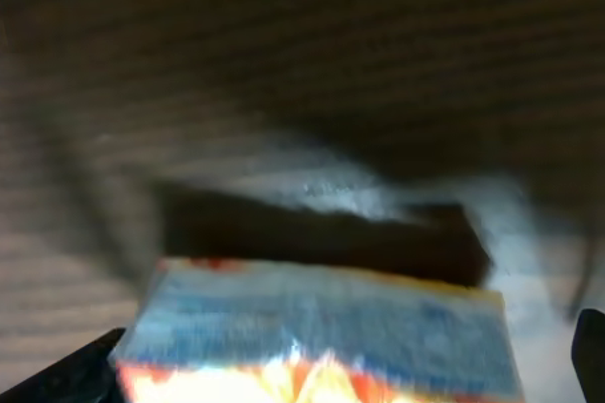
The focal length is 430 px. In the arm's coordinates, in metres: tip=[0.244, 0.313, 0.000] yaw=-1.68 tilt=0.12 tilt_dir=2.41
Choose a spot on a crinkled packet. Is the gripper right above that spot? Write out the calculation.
Crinkled packet: at (274, 353)
Going straight down, the gripper lands at: (344, 358)
Offset right in the image: about -0.012 m
Offset up in the image: about 0.017 m
Image right, in the arm's axes = (cos(yaw), sin(yaw)) = (cos(-1.68), sin(-1.68)) = (-0.109, -0.994)
Image up, in the arm's axes = (-sin(yaw), cos(yaw)) = (0.994, -0.109)
Move = offset right * image right + offset up * image up = -0.012 * (-0.109, -0.994) + 0.017 * (0.994, -0.109) = (0.018, 0.010) m
New position = tip + move = (0.244, 0.313) + (0.018, 0.010) = (0.262, 0.323) m
Length of the move = sqrt(0.018^2 + 0.010^2) = 0.021 m
Lined up (within 0.02 m)? 0.021 >= 0.02, so no
